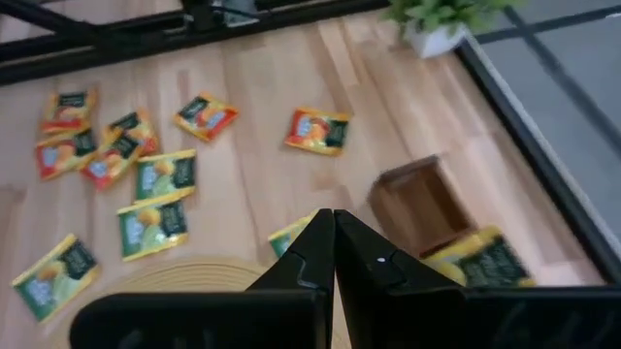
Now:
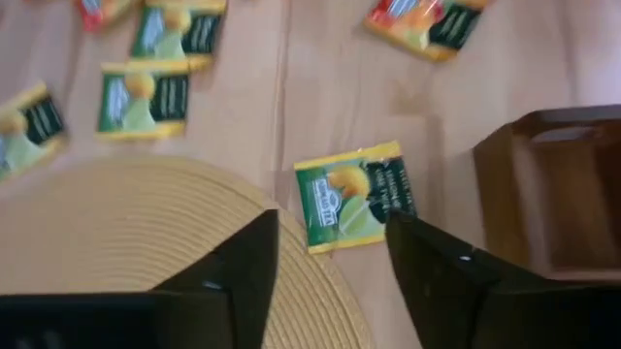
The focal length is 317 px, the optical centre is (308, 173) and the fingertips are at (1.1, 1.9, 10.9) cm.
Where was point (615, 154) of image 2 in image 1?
[434, 182]
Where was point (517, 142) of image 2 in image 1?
[382, 191]
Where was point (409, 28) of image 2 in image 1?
[313, 140]
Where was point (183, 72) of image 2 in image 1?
[177, 200]
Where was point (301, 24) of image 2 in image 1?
[246, 152]
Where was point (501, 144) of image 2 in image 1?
[376, 194]
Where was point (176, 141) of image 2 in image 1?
[183, 246]
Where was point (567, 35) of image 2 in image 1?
[395, 125]
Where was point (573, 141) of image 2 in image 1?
[410, 181]
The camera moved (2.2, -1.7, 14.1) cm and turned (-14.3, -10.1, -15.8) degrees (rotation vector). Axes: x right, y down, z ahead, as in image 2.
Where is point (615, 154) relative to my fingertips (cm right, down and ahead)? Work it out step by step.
In image 1: (434, 182)
Lens distortion: small
Without the rotation = (434, 182) rotated by (14.3, 10.1, 15.8) degrees = (509, 146)
Disparity in x = 509 - 615 = -106 px
Pixels from centre = 509 - 308 = 201 px
Depth = (focal length × move right - pixels from centre × move ahead) / disparity = (317 × 2.2 - 201 × 14.1) / (-106) = (697.4 - 2834.1) / (-106) = -2136.7 / (-106) = 20.2 cm
Right of the camera ≈ 19.9 cm
Down from the camera ≈ -1.2 cm
Offset = (right, down, depth) - fingertips = (19.9, -1.2, 20.2) - (1.1, 1.9, 10.9) = (18.8, -3.1, 9.3) cm
Is that point where the fingertips would close? no
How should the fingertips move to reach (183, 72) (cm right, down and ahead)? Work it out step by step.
In image 1: (177, 200)
Lens distortion: small
Without the rotation = (177, 200) rotated by (14.3, 10.1, 15.8) degrees = (244, 94)
Disparity in x = 244 - 183 = 61 px
Pixels from centre = 244 - 308 = -64 px
Depth = (focal length × move right - pixels from centre × move ahead) / disparity = (317 × 2.2 - (-64) × 14.1) / 61 = (697.4 - (-902.4)) / 61 = 1599.8 / 61 = 26.2 cm
Right of the camera ≈ -10.4 cm
Down from the camera ≈ -8.5 cm
Offset = (right, down, depth) - fingertips = (-10.4, -8.5, 26.2) - (1.1, 1.9, 10.9) = (-11.5, -10.4, 15.3) cm
Is that point where the fingertips would close? no
